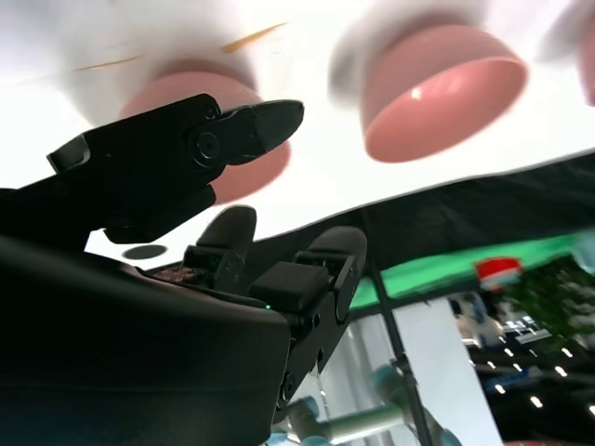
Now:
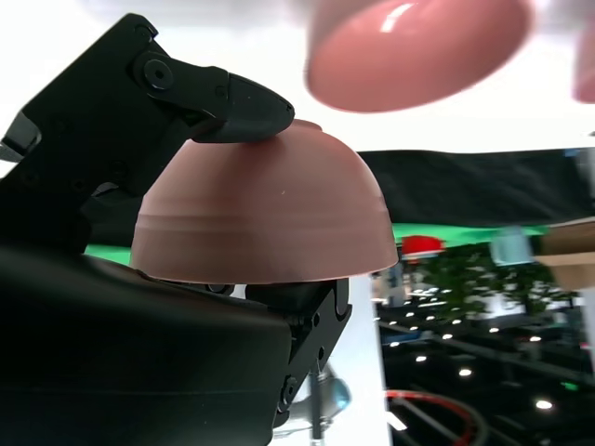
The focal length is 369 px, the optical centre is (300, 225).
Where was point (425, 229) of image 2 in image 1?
[495, 250]
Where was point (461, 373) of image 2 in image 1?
[591, 409]
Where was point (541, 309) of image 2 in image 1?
out of view
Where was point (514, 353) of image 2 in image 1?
out of view
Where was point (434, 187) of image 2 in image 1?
[494, 209]
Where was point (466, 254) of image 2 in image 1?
[553, 272]
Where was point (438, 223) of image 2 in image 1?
[507, 242]
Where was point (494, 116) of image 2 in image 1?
[530, 133]
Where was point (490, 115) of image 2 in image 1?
[526, 133]
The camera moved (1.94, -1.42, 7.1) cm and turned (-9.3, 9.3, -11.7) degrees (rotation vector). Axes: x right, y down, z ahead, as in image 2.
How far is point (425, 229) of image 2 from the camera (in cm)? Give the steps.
In image 1: (495, 250)
Lens distortion: small
Corrected for the turn = (495, 250) rotated by (9.3, -9.3, 11.7) degrees = (421, 221)
Shift in y = 221 - 229 = -8 px, too small to triangulate
Depth ≈ 79.3 cm
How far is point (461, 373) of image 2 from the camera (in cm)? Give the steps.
In image 1: (591, 409)
Lens distortion: small
Corrected for the turn = (591, 409) rotated by (9.3, -9.3, 11.7) degrees = (460, 366)
Shift in y = 366 - 373 = -7 px, too small to triangulate
Depth ≈ 384.0 cm
